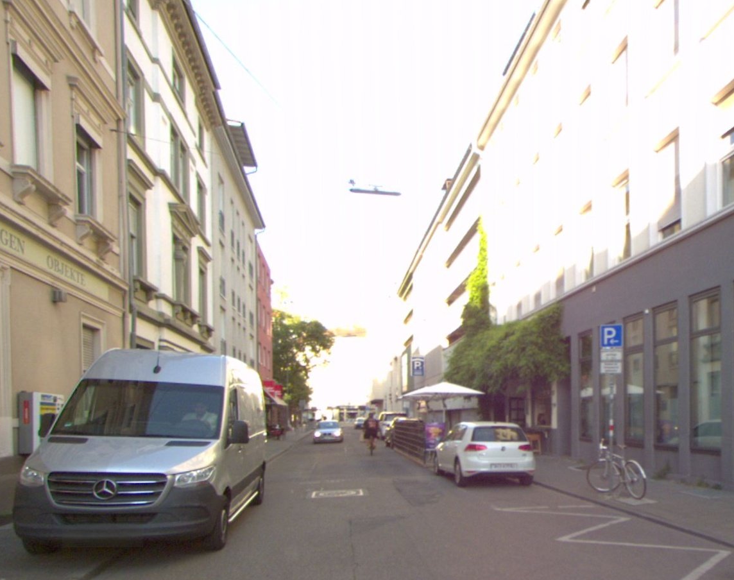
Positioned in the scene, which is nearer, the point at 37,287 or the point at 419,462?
the point at 37,287

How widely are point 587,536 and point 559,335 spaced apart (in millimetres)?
11529

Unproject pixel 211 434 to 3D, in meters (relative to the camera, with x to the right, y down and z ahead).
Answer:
(-2.07, 2.04, 8.74)

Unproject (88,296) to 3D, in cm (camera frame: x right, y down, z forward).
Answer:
(-554, 33, 1450)

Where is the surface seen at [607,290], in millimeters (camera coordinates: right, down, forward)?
(6277, -142, 14704)

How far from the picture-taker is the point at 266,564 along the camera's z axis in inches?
277

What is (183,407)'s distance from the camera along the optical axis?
9.17 m

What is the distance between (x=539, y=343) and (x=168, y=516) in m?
13.4

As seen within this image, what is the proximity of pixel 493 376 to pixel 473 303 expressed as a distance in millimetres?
7697

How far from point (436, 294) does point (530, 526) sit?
34399 mm

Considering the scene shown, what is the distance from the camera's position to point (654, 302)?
1219cm

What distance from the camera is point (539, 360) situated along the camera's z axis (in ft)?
57.2

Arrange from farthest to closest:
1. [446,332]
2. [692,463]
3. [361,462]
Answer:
[446,332] → [361,462] → [692,463]

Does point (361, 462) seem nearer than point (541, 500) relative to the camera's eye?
No

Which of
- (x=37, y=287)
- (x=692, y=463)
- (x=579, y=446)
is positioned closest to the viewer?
(x=692, y=463)

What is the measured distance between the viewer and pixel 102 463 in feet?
23.0

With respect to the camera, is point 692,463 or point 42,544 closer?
point 42,544

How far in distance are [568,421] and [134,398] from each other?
13.6 metres

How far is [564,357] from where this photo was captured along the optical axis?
17820 millimetres

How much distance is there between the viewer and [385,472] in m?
17.1

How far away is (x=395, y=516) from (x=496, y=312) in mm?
18543

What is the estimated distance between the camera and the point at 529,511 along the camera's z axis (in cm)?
934

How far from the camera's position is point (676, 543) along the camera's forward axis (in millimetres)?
6480
